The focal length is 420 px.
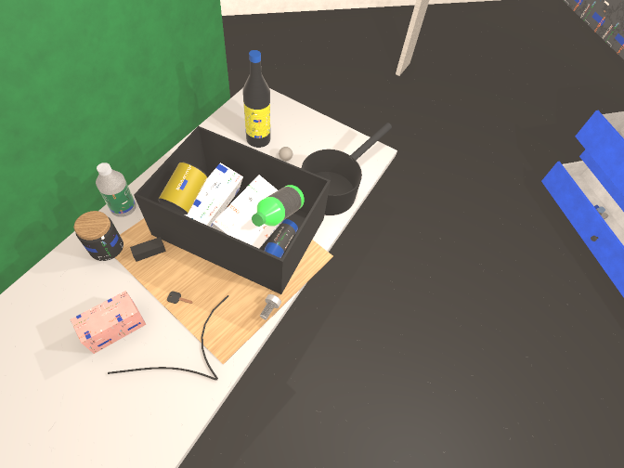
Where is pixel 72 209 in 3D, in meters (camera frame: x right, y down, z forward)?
(-0.685, -0.071, 1.235)

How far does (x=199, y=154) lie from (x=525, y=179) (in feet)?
6.671

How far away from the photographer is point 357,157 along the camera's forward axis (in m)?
1.208

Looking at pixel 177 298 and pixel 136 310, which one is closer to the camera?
pixel 136 310

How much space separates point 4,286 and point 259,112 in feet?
2.729

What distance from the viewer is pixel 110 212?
1.151m

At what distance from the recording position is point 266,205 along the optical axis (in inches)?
37.94

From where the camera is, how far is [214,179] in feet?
3.680

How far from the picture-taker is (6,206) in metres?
1.046

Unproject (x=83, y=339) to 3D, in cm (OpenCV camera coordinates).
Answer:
(-47.2, 21.7, 88.8)

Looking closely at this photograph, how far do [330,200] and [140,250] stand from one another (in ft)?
1.632

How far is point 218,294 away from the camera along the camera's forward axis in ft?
3.419

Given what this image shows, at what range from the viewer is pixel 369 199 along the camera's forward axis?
2.274m

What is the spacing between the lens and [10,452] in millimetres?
837

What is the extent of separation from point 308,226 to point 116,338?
0.501m

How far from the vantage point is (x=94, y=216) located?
3.298 ft

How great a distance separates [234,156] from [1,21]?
1.747ft

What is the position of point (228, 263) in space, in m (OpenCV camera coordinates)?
(-0.205, 0.072, 1.044)

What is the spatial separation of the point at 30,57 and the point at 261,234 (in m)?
0.620
